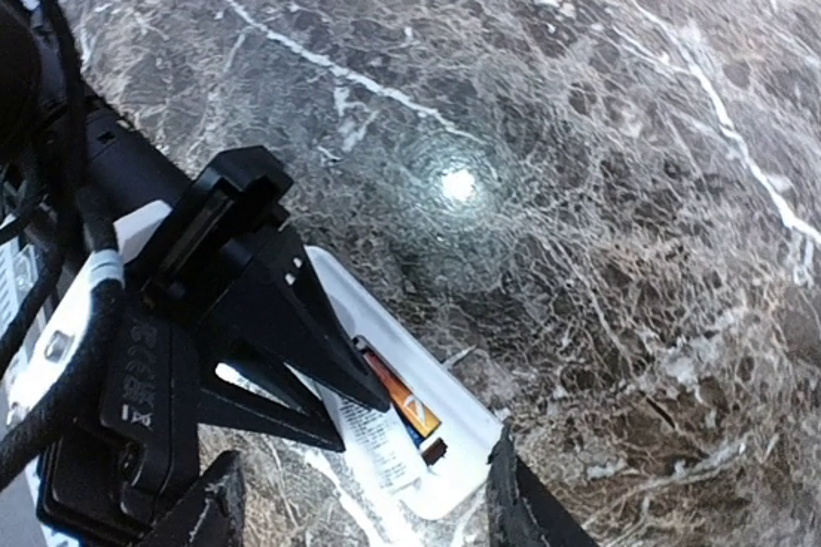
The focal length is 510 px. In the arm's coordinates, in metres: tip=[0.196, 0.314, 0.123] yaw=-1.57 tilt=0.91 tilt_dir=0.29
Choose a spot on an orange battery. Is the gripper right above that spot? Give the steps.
Orange battery: at (409, 405)
Going straight down, the gripper lands at: (452, 452)
Gap right in the image ≈ -0.016 m
Gap up in the image ≈ 0.019 m
Image right, in the arm's axes = (cos(yaw), sin(yaw)) = (cos(-1.57), sin(-1.57)) = (0.001, -1.000)
Image up, in the arm's axes = (-sin(yaw), cos(yaw)) = (1.000, 0.001)
Move = gap right × image right + gap up × image up = -0.016 × (0.001, -1.000) + 0.019 × (1.000, 0.001) = (0.019, 0.016) m
Goal = tip + move = (0.196, 0.314) + (0.019, 0.016) = (0.215, 0.330) m
Distance to move = √(0.019² + 0.016²) = 0.025 m
Lined up (within 0.02 m)? 0.025 ≥ 0.02, so no
